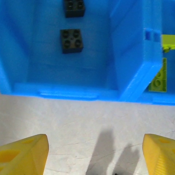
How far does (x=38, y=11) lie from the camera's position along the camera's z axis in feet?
0.77

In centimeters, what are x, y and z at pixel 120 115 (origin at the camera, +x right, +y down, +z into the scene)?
(5.7, 4.8, 24.5)

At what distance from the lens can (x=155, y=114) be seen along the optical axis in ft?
0.85

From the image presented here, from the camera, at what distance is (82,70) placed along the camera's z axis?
237 mm

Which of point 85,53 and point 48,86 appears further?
point 85,53

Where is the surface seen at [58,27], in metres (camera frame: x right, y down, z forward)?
(-0.048, -0.100, 0.238)

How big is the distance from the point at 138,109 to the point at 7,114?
8.29 inches

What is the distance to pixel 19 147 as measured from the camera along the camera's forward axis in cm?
7.3

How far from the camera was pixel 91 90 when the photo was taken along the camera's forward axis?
18.2cm

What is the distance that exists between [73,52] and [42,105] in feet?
0.32

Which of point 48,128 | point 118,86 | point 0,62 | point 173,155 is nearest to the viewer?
point 173,155

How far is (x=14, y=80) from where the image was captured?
166 mm

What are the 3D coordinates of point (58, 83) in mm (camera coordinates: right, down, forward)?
(-45, -5, 227)

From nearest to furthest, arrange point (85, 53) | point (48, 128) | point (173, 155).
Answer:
1. point (173, 155)
2. point (48, 128)
3. point (85, 53)

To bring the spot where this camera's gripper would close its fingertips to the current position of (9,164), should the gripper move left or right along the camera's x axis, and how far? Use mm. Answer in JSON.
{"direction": "left", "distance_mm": 37}

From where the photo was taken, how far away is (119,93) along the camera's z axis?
0.18 metres

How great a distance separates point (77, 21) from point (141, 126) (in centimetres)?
21.4

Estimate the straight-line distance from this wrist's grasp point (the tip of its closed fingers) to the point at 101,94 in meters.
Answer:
0.10

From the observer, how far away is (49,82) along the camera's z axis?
0.22 metres

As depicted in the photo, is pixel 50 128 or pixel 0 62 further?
pixel 50 128

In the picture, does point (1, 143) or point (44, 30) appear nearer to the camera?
point (1, 143)

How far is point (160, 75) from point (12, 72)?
9.21 inches

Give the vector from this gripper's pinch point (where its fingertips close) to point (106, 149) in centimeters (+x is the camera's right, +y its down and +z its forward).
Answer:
(2.6, 6.5, 14.0)

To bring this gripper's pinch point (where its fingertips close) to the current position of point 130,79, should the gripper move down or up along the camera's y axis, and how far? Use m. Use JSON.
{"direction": "up", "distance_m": 0.045}

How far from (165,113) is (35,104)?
23.3cm

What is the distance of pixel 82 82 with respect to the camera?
0.769 feet

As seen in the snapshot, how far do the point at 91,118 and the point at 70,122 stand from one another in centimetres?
3.4
